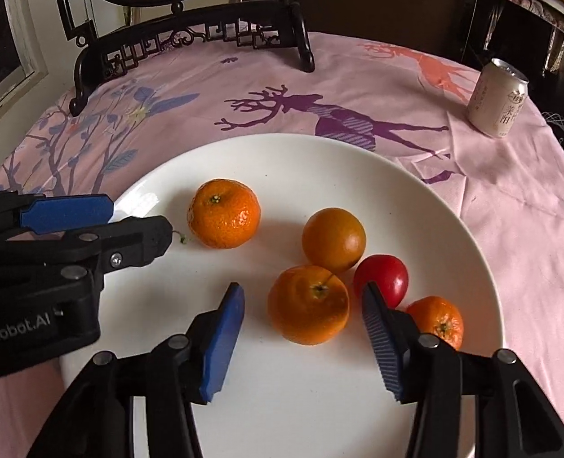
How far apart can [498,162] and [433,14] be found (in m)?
0.812

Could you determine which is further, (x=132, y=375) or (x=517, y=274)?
(x=517, y=274)

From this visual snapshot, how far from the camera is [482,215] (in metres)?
0.184

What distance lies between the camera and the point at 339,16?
0.756 m

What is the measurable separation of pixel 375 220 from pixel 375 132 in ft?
0.365

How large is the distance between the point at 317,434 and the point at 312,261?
0.097 m

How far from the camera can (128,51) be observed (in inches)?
13.01

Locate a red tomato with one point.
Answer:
(383,278)

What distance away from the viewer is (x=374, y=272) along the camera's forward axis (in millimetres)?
135

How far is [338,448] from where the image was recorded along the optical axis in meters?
0.108

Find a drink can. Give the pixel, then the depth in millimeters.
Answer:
[498,99], 212 millimeters

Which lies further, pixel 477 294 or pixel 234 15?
pixel 234 15

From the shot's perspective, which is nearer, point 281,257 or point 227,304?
point 227,304

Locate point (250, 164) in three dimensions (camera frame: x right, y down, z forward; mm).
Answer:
(-23, -46, 193)

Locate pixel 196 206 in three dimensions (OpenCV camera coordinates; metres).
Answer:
(-0.050, -0.013, 0.155)

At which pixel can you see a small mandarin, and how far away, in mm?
(437,321), 114 mm

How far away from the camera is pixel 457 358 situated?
6.3 centimetres

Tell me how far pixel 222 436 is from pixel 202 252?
0.113m

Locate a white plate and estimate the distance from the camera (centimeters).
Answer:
(309,420), 11.9 centimeters

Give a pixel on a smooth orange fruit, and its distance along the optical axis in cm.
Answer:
(334, 240), 14.3 cm

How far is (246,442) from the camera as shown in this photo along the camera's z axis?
0.112 metres

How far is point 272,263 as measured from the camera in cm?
16.8
